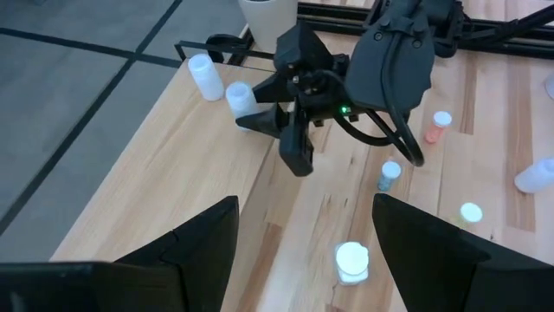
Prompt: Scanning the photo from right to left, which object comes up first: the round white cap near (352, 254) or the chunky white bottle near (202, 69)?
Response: The round white cap.

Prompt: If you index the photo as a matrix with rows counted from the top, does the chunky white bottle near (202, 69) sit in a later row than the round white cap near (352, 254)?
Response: No.

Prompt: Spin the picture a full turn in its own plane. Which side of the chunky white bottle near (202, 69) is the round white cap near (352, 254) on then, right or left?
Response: Right.

